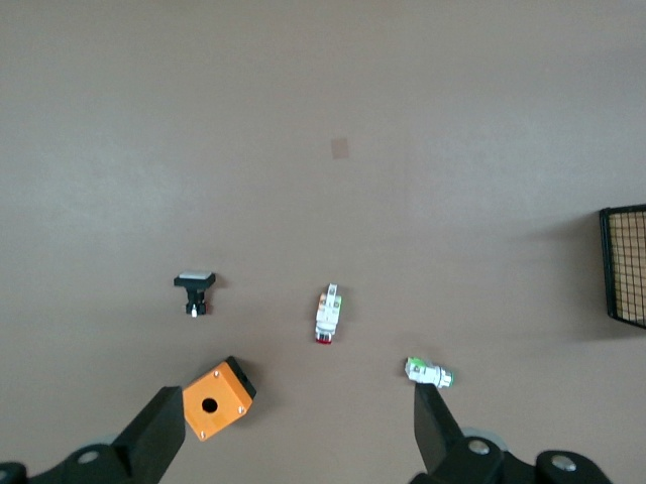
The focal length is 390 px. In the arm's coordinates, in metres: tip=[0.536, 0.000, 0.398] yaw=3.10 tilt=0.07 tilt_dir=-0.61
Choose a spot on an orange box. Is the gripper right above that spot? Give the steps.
Orange box: at (218, 398)
Where the gripper would land: (335, 274)
Gap right in the image: about -0.156 m
Gap up in the image: about -0.159 m
Image right, in the arm's axes = (cos(yaw), sin(yaw)) = (cos(3.10), sin(3.10)) = (-0.999, 0.042)
Image up, in the arm's axes = (-sin(yaw), cos(yaw)) = (-0.042, -0.999)
Move = gap right * image right + gap up * image up = -0.156 * (-0.999, 0.042) + (-0.159) * (-0.042, -0.999) = (0.163, 0.152) m
Goal = tip + move = (0.536, 0.000) + (0.163, 0.152) = (0.699, 0.152) m
Length of the move = sqrt(0.163^2 + 0.152^2) = 0.223 m
Lined up (within 0.02 m)? 0.223 >= 0.02, so no
